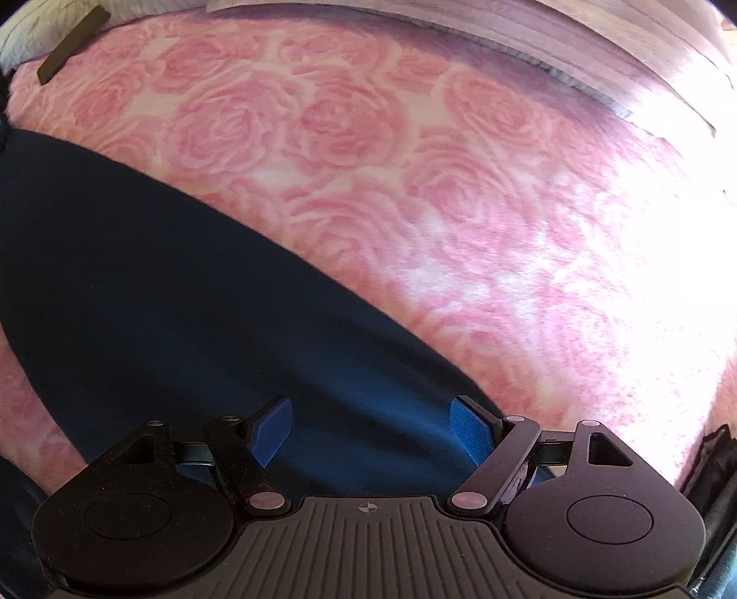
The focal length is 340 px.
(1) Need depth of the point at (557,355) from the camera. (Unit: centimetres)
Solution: I'd estimate 23.2 centimetres.
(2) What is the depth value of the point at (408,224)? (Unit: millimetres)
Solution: Maybe 243 millimetres.
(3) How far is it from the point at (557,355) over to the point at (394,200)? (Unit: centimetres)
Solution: Looks like 17.5 centimetres.
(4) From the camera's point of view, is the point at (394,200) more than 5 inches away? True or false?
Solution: true
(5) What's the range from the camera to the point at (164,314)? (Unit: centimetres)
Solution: 20.4 centimetres.
